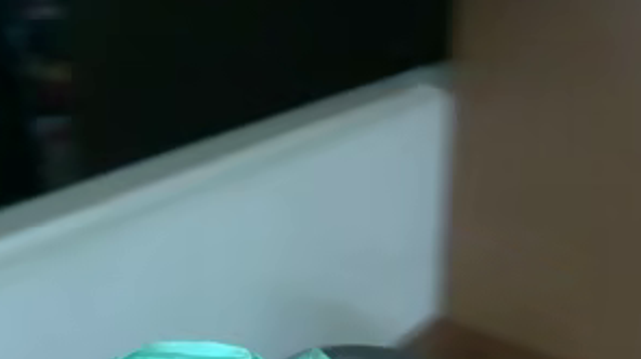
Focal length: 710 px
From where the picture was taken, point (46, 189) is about 24 inches away.
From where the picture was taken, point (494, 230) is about 42 inches away.
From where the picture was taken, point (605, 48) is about 36 inches away.
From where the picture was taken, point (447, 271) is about 44 inches away.
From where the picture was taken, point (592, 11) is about 36 inches away.
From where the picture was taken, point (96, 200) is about 24 inches away.
